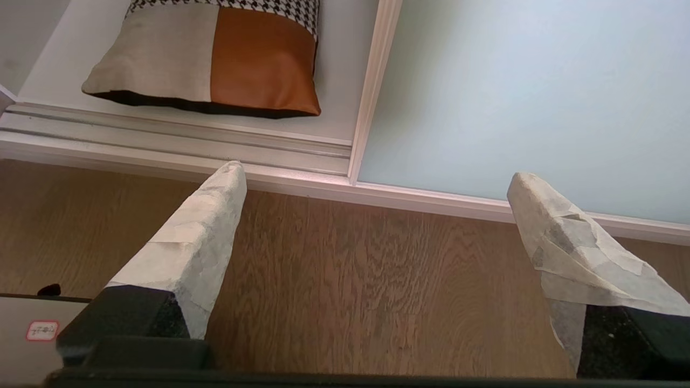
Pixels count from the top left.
If I drew a straight line from the cushion @ column 216, row 59 to the surface at column 183, row 174, how long would it be? Roughly is fine.
Answer:
248 mm.
Is the separation between the cushion @ column 216, row 59 and the camera under 400 mm? Answer yes or no.
Answer:
No.
What's the difference between how far the surface at column 183, row 174 is and how far the door @ column 511, row 91 is from the camera? Roughly is fine.
Answer:
333 mm.
Tell me the distance from the camera to the surface at column 329, row 89. Roughly is fine.
Answer:
759 mm.
Please estimate how far the surface at column 329, row 89 lies from the surface at column 366, row 124. Roughly is fine.
Answer:
315 mm.
Estimate depth: the surface at column 517, row 255. Roughly is fine.
Answer:
760 mm.
Measure the surface at column 450, row 149 to the door @ column 511, row 91, straight line. Roughly is fine.
Answer:
145 mm.
